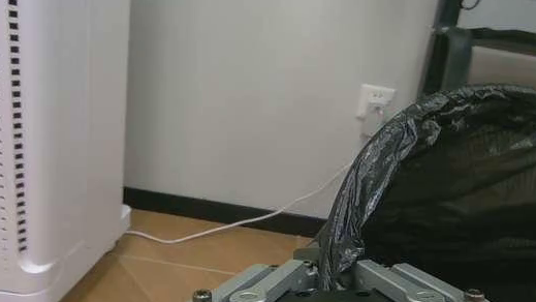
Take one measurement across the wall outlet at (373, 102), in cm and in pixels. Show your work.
Physical span ~ 7.3 cm
Endpoints: (358, 100), (388, 105)
Apparent span = sqrt((388 - 358)**2 + (105 - 100)**2) = 30 px
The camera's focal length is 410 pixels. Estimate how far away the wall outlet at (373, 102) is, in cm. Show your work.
Depth = focal length * physical span / apparent span = 410 * 7.3 / 30 = 99.8 cm
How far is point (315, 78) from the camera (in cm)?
100.7
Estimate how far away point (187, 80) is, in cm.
102.1
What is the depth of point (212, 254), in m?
0.960
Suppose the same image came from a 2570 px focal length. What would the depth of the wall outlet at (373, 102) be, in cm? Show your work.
Depth = focal length * physical span / apparent span = 2570 * 7.3 / 30 = 625.4 cm
